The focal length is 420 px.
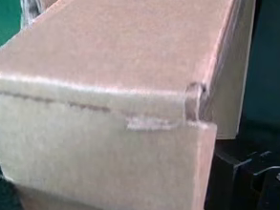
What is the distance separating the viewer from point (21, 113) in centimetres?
10.5

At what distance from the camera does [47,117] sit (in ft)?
0.339

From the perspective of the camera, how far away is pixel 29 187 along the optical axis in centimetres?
11.8

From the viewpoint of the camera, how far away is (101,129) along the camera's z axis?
0.101m

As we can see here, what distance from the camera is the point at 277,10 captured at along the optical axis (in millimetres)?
377

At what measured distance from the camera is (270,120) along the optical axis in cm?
42.6

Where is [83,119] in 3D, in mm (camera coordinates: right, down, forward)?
(-14, 4, 101)

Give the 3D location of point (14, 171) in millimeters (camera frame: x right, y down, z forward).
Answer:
(-36, 19, 116)

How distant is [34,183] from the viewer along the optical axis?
11.7 cm

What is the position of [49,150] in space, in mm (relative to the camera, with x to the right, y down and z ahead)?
(-24, 12, 109)

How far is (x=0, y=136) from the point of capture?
0.112 metres

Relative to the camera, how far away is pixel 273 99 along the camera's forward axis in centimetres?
41.5
